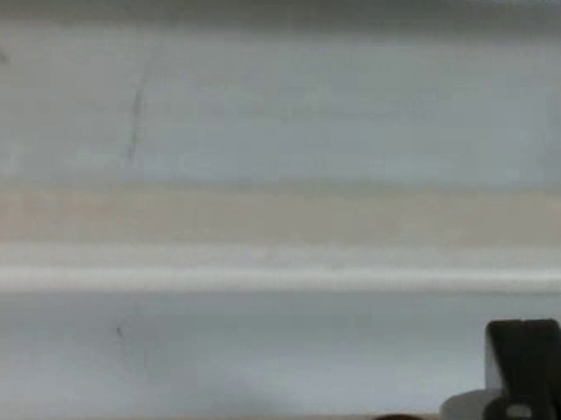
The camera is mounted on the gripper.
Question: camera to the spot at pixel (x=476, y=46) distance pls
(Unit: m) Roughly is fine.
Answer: Approximately 0.44 meters

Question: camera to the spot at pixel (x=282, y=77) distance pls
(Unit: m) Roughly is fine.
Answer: Approximately 0.43 meters

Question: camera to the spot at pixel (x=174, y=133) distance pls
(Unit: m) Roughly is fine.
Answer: Approximately 0.42 meters

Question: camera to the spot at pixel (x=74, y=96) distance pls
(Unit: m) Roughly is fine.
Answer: Approximately 0.42 meters

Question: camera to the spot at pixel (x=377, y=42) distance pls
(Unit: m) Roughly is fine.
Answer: Approximately 0.44 meters

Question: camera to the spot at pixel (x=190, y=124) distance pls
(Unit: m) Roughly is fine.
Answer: Approximately 0.42 meters

